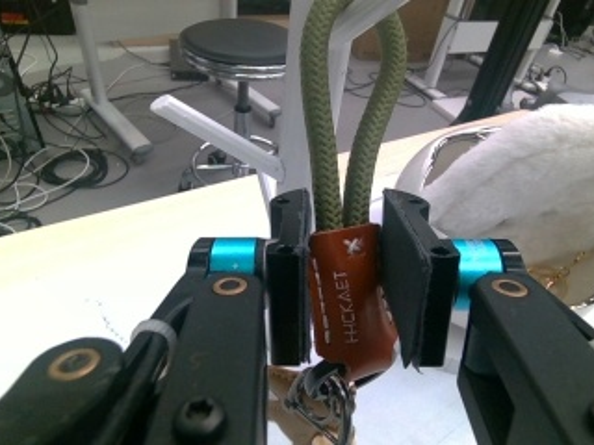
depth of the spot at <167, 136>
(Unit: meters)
1.59 m

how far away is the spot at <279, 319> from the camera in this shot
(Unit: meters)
0.09 m

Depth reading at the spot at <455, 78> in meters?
2.40 m

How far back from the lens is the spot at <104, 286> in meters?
0.27 m

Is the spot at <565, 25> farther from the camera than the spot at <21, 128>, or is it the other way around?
the spot at <565, 25>

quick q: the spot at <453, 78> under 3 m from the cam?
yes

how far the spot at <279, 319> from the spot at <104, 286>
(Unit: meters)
0.22 m

